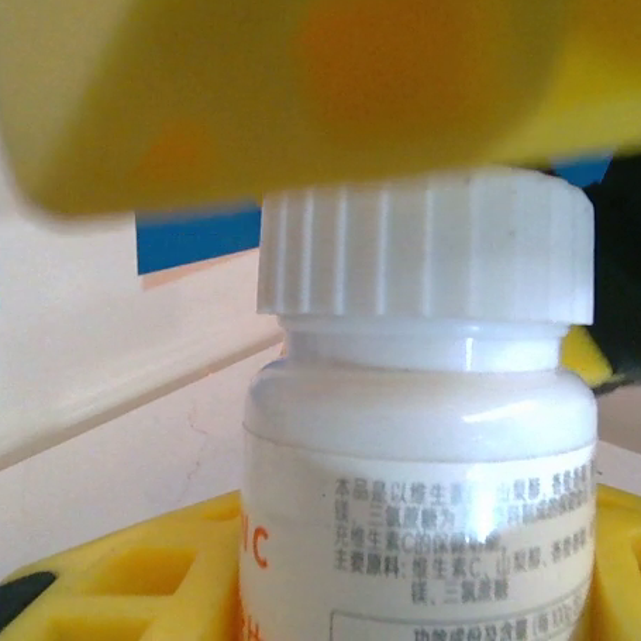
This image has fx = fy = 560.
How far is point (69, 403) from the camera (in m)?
0.497
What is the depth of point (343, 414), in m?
0.052
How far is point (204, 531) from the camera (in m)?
0.071
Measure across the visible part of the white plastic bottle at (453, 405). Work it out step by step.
True size ≈ 3.8 cm
Edges: (247, 405), (596, 405)
Size in pixels = 596 - 247 = 349 px
